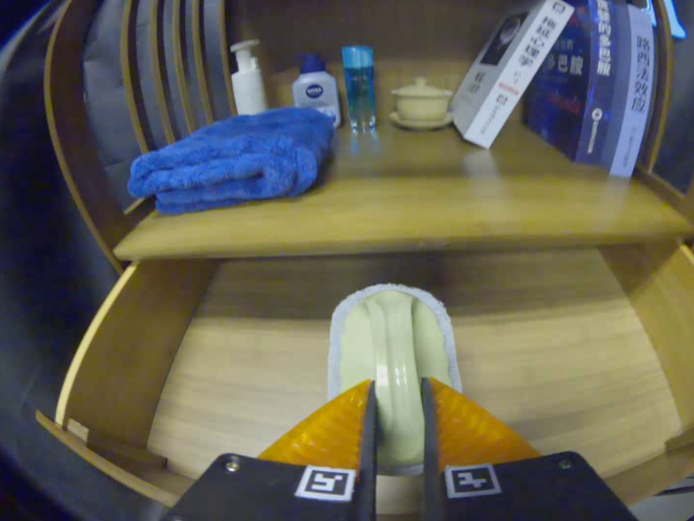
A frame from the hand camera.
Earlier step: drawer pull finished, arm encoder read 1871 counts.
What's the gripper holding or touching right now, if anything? It has its fingers around the handle of a pale green scrubbing brush or sponge.
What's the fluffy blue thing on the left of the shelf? a folded towel
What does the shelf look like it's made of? It looks like wood with a glossy, light brown finish.
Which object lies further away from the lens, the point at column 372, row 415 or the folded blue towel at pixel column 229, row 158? The folded blue towel at pixel column 229, row 158 sits farther back.
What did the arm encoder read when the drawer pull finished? It read 1871 counts.
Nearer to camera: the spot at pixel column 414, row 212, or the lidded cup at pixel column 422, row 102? The closer one is the spot at pixel column 414, row 212.
